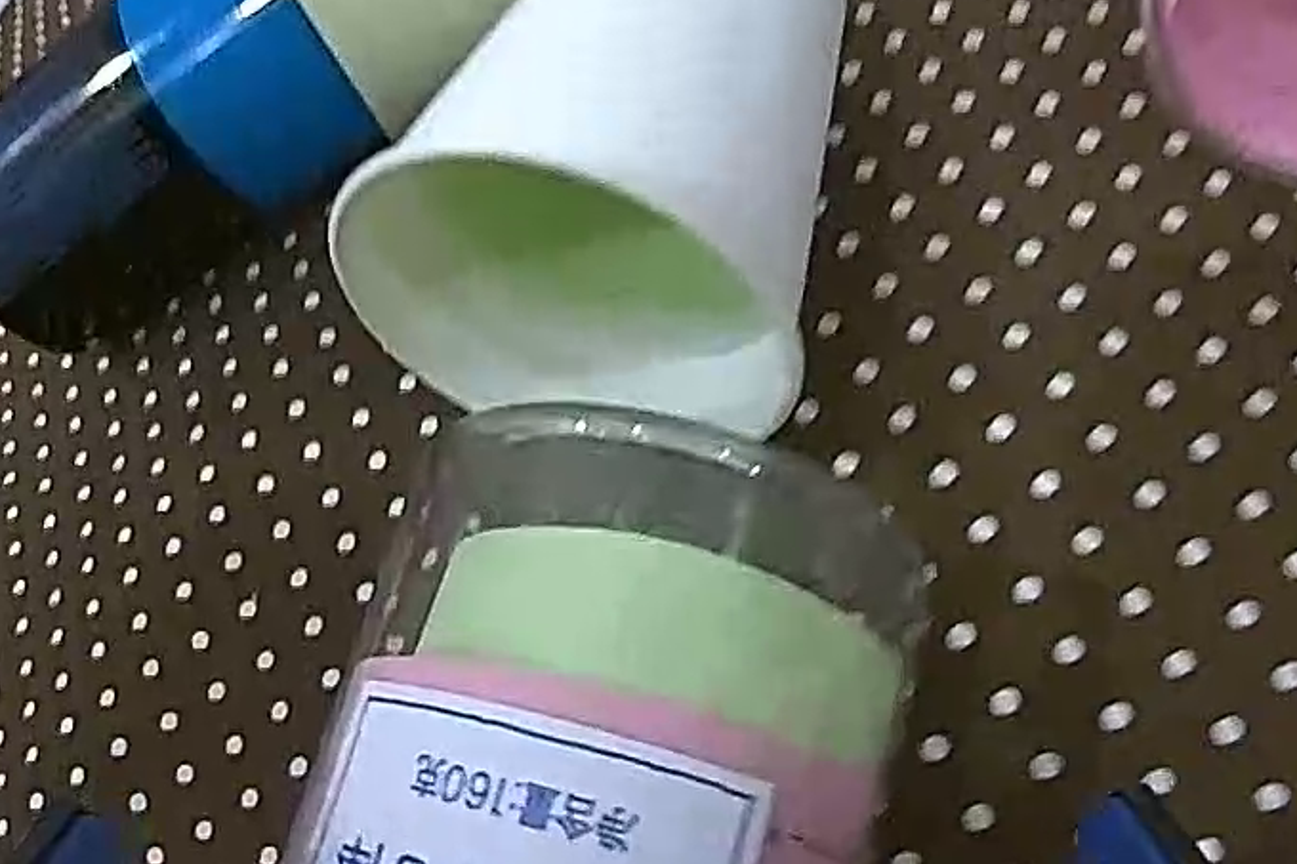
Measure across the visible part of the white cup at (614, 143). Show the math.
Actual size ≈ 6.0 cm
Opposite edges: (414, 120), (823, 168)
Apparent size = √((823 − 414)² + (168 − 120)²) = 412 px
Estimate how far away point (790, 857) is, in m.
0.113
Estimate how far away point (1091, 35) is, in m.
0.200
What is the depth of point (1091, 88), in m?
0.195
